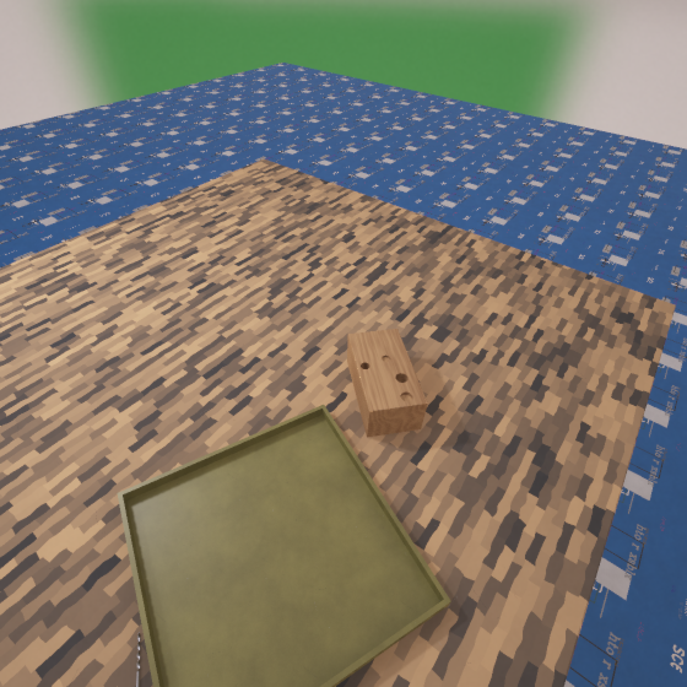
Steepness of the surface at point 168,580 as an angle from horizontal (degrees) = 0°
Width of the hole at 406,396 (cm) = 1.7 centimeters
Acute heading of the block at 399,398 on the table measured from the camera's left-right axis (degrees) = 80°
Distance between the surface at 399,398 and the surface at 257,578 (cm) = 27.5 centimeters
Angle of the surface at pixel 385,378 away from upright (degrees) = 90°
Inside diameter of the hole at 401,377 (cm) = 1.8 centimeters
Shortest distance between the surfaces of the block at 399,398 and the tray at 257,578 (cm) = 3.4 centimeters
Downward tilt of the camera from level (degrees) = 45°
